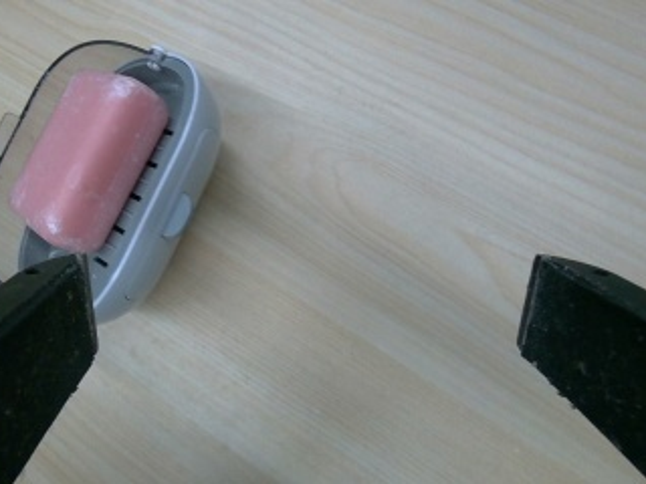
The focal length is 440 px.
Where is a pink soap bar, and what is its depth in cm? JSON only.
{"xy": [103, 130], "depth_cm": 18.0}
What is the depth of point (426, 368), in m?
0.210
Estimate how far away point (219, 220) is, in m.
0.232
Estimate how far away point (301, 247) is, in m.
0.224
